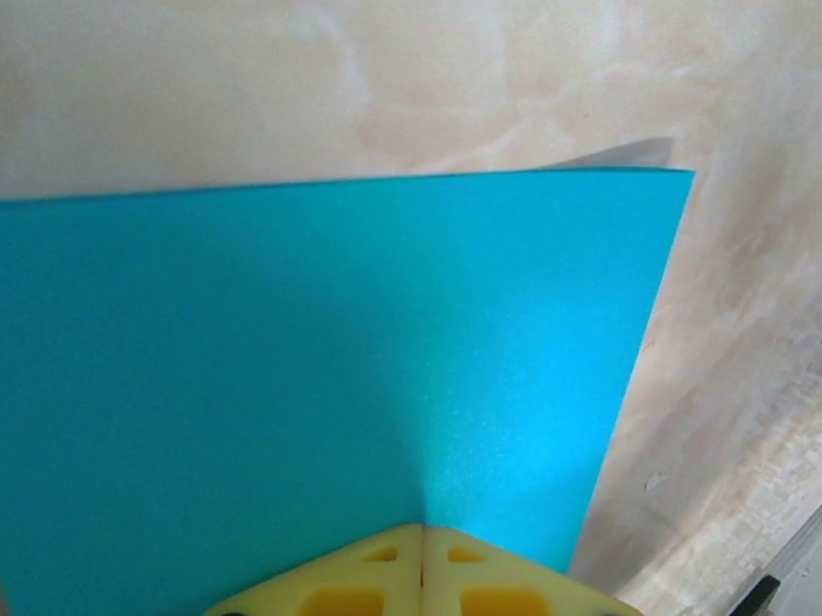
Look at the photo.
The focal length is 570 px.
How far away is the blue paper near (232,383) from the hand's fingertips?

approx. 5.1 cm

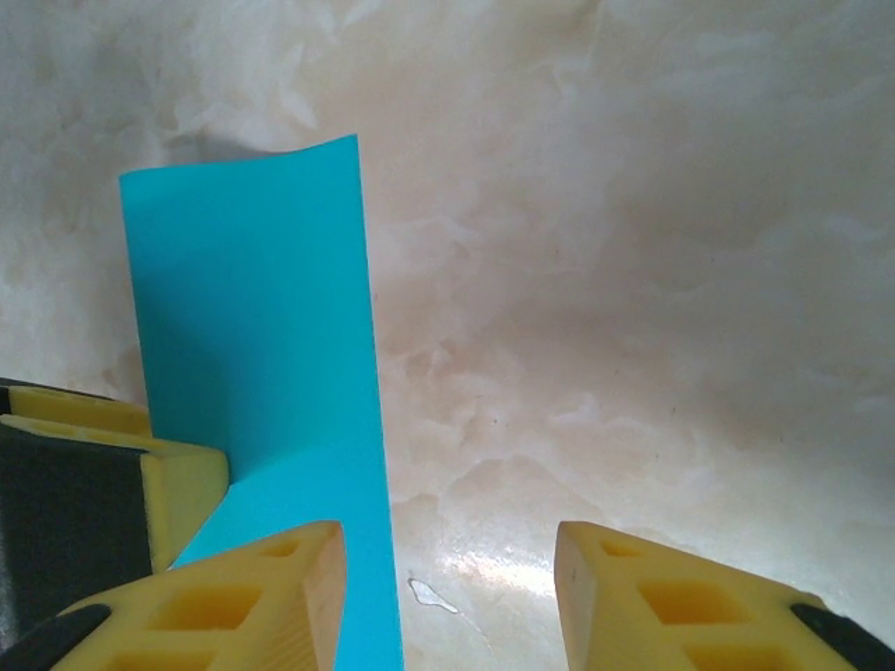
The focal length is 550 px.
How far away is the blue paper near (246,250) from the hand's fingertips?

approx. 12.5 cm

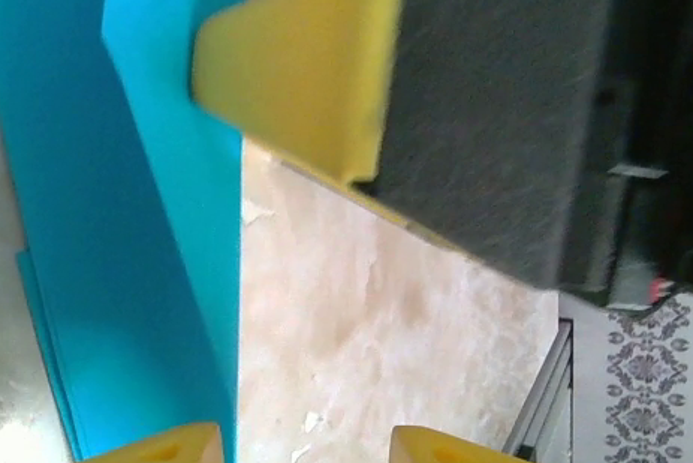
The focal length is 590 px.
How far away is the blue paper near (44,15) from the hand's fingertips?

approx. 8.2 cm

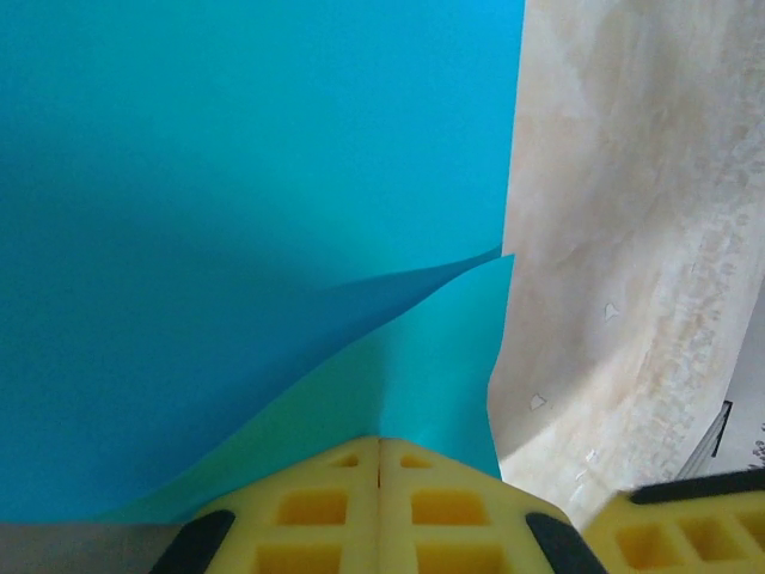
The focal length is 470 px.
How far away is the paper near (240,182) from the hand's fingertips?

approx. 6.2 cm

